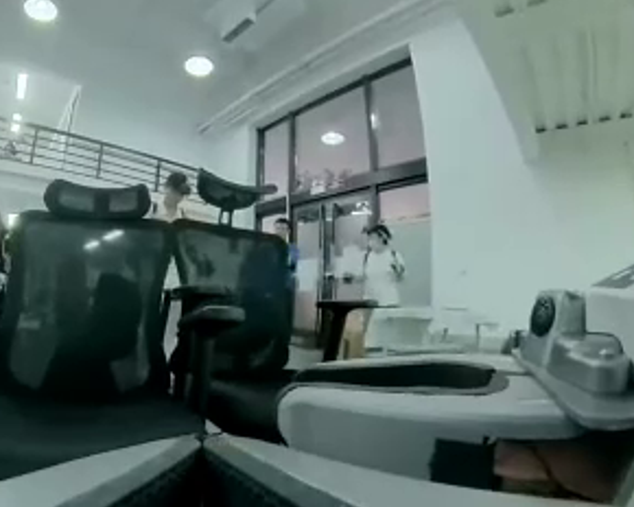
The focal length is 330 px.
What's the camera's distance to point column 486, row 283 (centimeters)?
382.5 centimeters
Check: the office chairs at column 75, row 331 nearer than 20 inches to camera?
No
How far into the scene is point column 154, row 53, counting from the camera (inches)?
205.9 inches
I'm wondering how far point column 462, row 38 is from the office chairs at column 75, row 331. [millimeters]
5319 millimeters
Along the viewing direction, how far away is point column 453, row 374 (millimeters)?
167 millimeters
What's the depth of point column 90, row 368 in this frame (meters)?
0.685 meters
